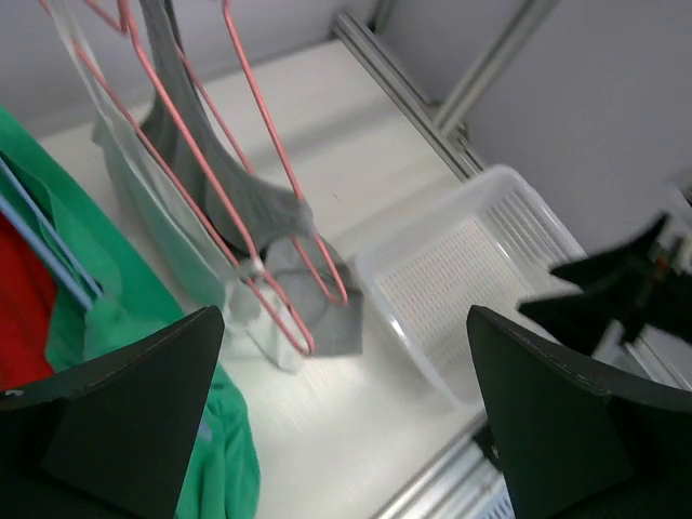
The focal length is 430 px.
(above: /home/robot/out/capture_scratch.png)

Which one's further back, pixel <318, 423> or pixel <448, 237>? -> Pixel <448, 237>, it's more distant.
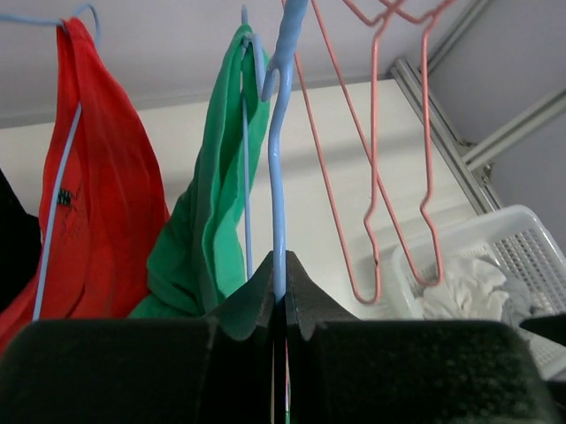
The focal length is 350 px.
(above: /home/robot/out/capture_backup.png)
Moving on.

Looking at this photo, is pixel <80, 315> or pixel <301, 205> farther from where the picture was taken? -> Probably pixel <301, 205>.
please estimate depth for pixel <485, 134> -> It's 0.818 metres away.
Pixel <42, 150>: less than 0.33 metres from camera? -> Nope.
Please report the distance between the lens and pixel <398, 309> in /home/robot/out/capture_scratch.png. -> I'd say 0.663 metres.
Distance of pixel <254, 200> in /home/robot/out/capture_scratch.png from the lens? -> Pixel <254, 200> in /home/robot/out/capture_scratch.png sits about 0.340 metres away.
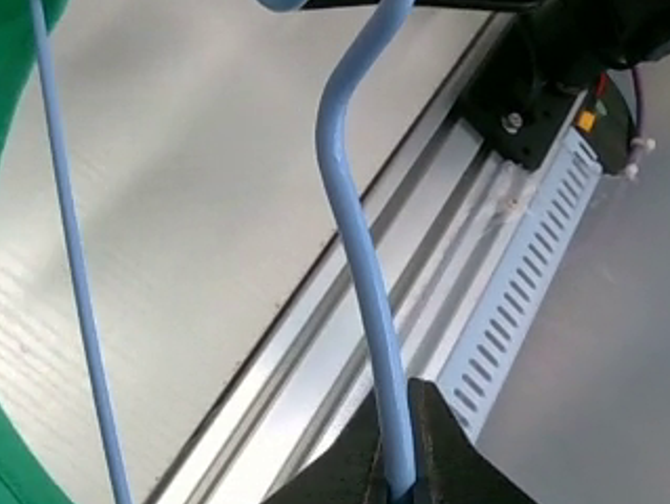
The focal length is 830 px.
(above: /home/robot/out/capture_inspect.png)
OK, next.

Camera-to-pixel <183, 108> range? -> Pixel <183, 108> sits about 0.415 metres away.
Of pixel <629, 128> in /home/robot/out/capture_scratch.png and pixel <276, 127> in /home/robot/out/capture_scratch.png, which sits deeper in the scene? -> Pixel <276, 127> in /home/robot/out/capture_scratch.png is further.
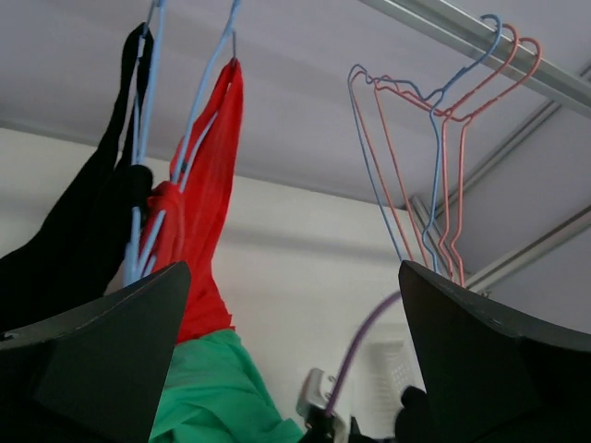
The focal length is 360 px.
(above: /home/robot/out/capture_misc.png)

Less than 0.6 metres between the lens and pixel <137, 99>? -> Yep.
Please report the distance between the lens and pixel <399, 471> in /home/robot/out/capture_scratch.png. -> Pixel <399, 471> in /home/robot/out/capture_scratch.png sits about 0.580 metres away.
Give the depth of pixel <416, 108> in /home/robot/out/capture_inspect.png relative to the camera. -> 0.502 metres from the camera.
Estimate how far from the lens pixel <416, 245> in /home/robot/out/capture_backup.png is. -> I'd estimate 0.559 metres.
